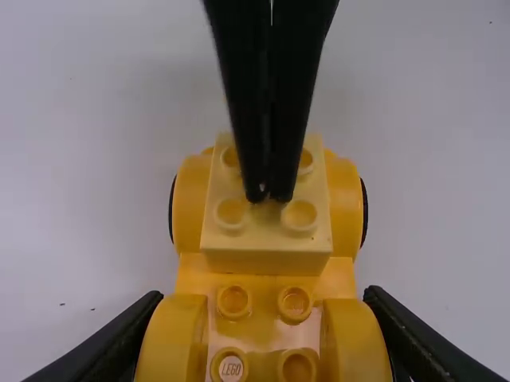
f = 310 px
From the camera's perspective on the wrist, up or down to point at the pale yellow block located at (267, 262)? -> up
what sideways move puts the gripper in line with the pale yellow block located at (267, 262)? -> 0.1 cm right
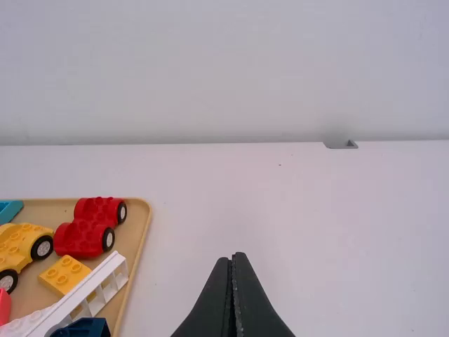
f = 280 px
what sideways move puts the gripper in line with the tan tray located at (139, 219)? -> 12.4 cm left
